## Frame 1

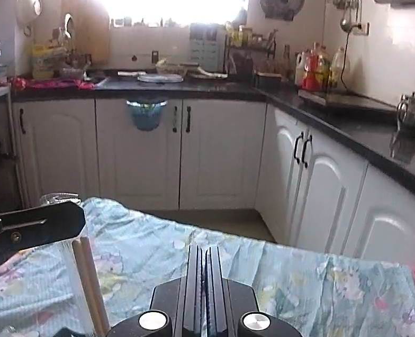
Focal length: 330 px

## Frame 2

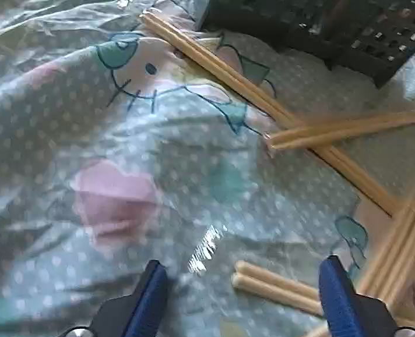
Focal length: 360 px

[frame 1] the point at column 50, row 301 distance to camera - 0.43 meters
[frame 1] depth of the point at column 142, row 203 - 1.67 meters
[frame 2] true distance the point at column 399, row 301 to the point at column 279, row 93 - 0.14 meters
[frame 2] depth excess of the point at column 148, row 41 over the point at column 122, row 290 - 0.06 meters
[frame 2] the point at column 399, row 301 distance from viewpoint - 0.17 meters
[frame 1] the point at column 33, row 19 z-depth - 1.56 meters
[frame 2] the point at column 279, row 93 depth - 0.20 meters
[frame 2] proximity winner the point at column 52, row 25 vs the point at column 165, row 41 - The point at column 52, row 25
